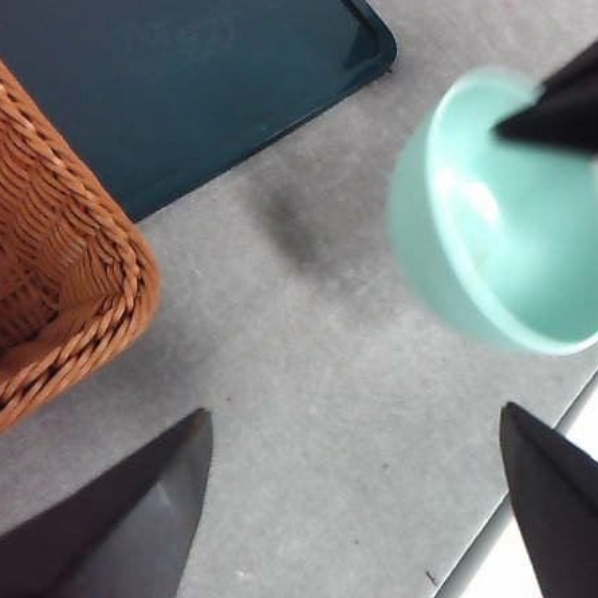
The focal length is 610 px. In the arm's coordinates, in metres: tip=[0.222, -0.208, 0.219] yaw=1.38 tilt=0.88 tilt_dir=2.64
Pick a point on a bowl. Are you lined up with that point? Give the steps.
Bowl: pixel (504, 229)
Spot straight below the gripper: (215, 518)
Error right in the image ≈ 0.131 m
Error up in the image ≈ 0.144 m
Image right, in the arm's axes = (cos(yaw), sin(yaw)) = (cos(1.38), sin(1.38)) = (0.190, 0.982)
Image up, in the arm's axes = (-sin(yaw), cos(yaw)) = (-0.982, 0.190)
Move = error right × image right + error up × image up = 0.131 × (0.190, 0.982) + 0.144 × (-0.982, 0.190) = (-0.117, 0.156) m
Target = tip + move = (0.222, -0.208) + (-0.117, 0.156) = (0.105, -0.052) m
Distance to move = √((-0.117)² + 0.156²) = 0.195 m
Lined up (within 0.02 m)? 0.195 ≥ 0.02, so no
